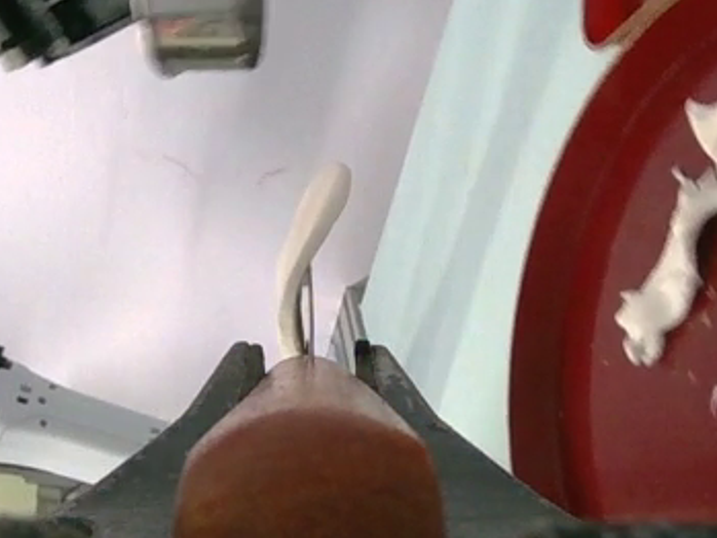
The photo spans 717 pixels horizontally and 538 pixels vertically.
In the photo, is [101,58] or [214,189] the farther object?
[214,189]

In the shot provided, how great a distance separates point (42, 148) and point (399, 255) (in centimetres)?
38.0

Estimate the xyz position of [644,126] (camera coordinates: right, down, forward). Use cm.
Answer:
(14.3, -7.2, 44.9)

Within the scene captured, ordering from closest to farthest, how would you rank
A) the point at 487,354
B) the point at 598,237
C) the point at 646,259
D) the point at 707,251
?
1. the point at 707,251
2. the point at 646,259
3. the point at 598,237
4. the point at 487,354

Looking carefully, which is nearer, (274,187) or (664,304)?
(664,304)

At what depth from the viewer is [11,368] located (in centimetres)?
64.8

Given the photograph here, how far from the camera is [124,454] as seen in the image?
0.66 meters

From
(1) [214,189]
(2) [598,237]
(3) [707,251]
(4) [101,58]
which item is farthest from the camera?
(1) [214,189]

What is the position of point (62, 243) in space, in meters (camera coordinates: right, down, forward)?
(-0.323, -0.028, 0.946)

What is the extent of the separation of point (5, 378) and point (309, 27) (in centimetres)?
43.9

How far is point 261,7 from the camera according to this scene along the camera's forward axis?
0.35 meters

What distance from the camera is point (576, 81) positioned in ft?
1.76

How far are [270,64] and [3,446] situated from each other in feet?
1.47

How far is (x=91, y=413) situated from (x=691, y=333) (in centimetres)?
45.0

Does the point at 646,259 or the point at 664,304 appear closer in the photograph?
the point at 664,304

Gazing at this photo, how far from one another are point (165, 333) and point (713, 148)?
76.2 centimetres

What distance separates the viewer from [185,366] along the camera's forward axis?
1.05m

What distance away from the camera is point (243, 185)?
93.8cm

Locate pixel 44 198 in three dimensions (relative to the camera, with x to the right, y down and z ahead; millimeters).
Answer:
(-333, -75, 916)

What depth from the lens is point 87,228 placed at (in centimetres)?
94.0

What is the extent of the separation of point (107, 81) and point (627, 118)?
0.57m

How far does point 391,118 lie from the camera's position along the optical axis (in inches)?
36.12

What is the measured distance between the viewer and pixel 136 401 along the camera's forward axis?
1.07m
